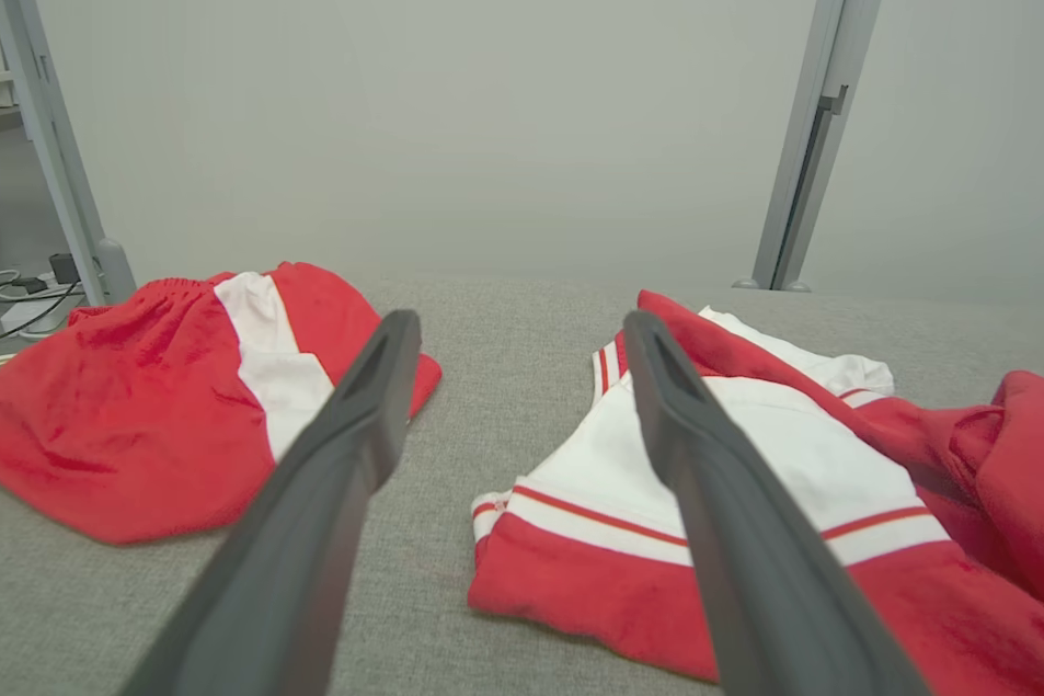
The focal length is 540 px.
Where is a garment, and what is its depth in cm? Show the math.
Pixel: (130, 424)
Edges: (58, 521), (242, 273)
Size in the image = sqrt((242 - 58)**2 + (521 - 273)**2) = 309 px
Physical size ~ 15.0 cm
Depth = focal length * physical size / size in the image = 540 * 15.0 / 309 = 26.2 cm
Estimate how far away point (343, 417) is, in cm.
7.8
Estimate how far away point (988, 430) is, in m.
0.215
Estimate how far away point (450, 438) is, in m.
0.268
